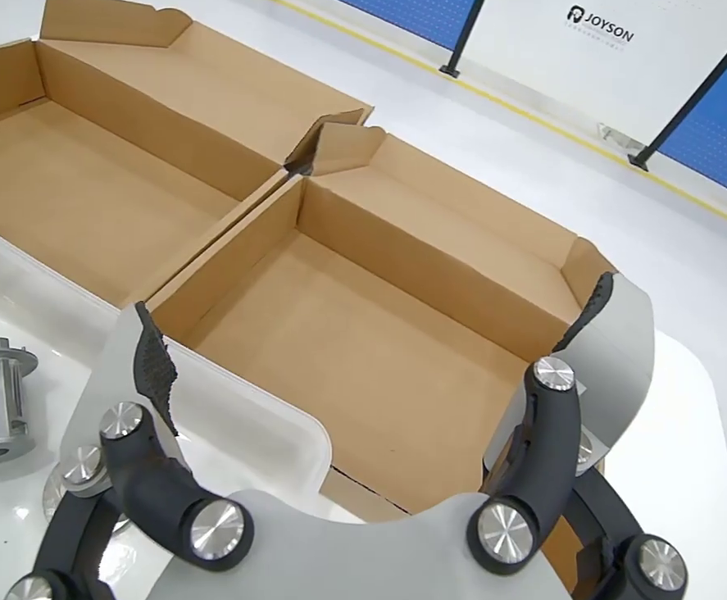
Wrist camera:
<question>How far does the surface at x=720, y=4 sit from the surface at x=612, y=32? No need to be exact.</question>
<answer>about 59 cm</answer>
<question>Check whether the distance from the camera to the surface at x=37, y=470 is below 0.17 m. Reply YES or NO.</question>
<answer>NO</answer>
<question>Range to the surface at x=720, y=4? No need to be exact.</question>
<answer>about 181 cm</answer>
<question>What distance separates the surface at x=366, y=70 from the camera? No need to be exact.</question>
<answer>about 231 cm</answer>
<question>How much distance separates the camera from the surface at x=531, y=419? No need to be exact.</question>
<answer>about 8 cm</answer>
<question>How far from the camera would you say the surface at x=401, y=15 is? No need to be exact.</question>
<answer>about 260 cm</answer>
